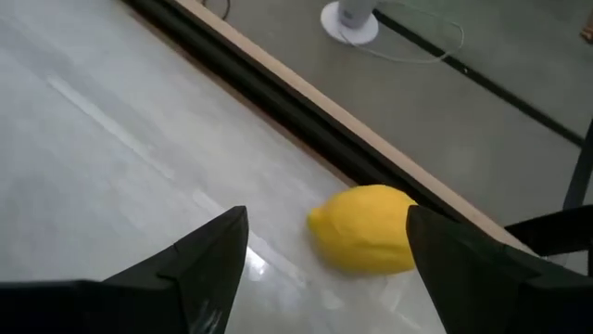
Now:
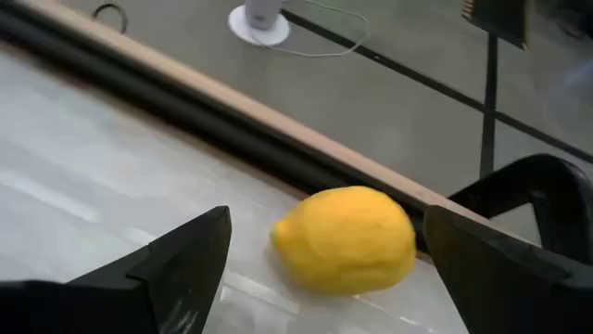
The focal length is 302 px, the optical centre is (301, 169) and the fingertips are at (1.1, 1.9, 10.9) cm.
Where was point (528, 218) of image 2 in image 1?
[584, 261]
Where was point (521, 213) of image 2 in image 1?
[575, 256]
